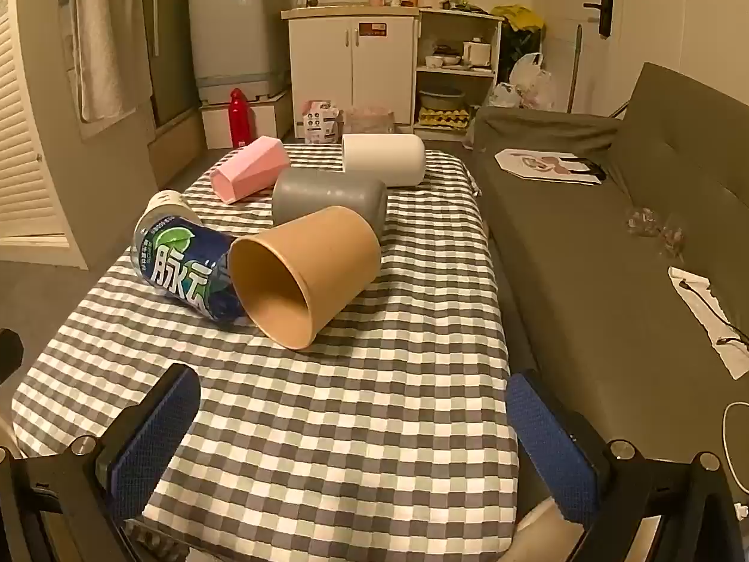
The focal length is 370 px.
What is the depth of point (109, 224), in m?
1.255
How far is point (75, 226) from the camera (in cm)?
105.1
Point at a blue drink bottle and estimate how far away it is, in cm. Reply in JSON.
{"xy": [188, 273], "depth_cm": 25.2}
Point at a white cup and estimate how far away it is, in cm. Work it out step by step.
Pixel: (385, 159)
Edge pixels: (342, 160), (425, 160)
Size in pixels = 425 - 342 = 83 px
Real size: about 10.1 cm
Distance from the camera = focal length * real size / size in pixels = 370 * 10.1 / 83 = 45.0 cm
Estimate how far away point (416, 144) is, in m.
0.432
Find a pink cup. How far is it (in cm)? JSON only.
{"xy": [250, 169], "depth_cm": 42.9}
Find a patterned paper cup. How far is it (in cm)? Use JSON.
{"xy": [167, 206], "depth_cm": 30.7}
